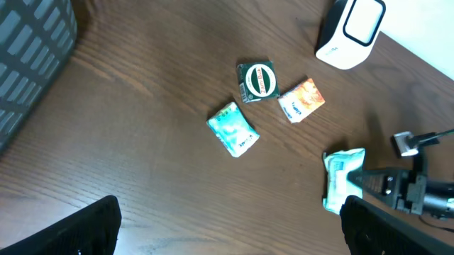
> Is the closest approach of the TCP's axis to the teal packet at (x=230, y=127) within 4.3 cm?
no
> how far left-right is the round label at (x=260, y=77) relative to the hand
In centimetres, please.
5.4 cm to the right
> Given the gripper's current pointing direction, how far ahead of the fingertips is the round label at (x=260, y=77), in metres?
0.320 m
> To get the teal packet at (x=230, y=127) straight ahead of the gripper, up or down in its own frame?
down
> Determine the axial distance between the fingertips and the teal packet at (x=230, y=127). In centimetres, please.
25.3 cm
